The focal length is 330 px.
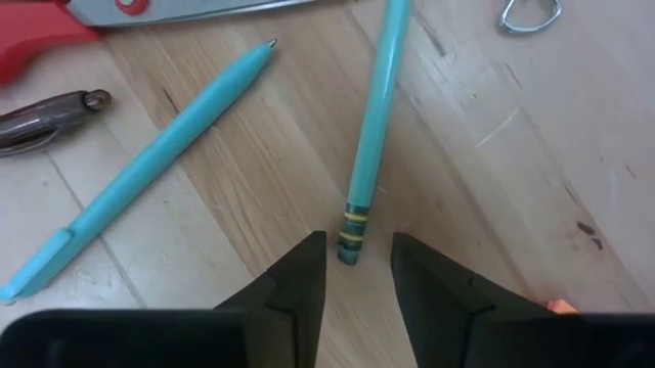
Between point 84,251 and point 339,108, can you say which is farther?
point 84,251

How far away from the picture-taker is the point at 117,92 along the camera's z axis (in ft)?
0.381

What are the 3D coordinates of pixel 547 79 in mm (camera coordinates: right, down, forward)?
(64, -31, 95)

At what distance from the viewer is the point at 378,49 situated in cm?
10.0

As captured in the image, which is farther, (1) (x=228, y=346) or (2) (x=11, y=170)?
(2) (x=11, y=170)

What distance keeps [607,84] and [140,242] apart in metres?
0.159

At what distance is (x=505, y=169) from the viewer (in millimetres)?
100

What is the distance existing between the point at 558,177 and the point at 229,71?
10.5 cm

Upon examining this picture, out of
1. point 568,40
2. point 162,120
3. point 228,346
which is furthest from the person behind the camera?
point 162,120

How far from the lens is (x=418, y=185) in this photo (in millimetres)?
104

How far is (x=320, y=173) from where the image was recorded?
0.109 m

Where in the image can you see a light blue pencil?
(374, 112)

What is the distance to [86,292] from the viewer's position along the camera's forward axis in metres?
0.128

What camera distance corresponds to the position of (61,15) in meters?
0.108

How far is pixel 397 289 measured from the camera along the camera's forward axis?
0.324 ft

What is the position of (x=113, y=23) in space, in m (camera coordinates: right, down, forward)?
(-0.072, -0.054, 0.109)

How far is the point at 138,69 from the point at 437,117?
102 millimetres
